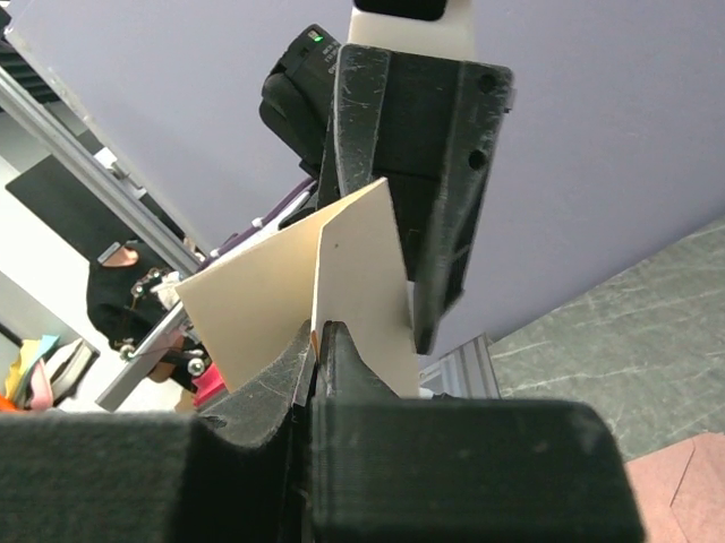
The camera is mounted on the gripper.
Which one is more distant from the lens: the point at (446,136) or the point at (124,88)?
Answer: the point at (124,88)
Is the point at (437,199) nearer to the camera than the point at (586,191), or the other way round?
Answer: the point at (437,199)
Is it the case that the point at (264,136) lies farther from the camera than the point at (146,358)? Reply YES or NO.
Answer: NO
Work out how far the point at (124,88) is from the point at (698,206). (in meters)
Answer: 0.891 meters
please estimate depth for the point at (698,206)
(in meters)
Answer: 0.737 meters
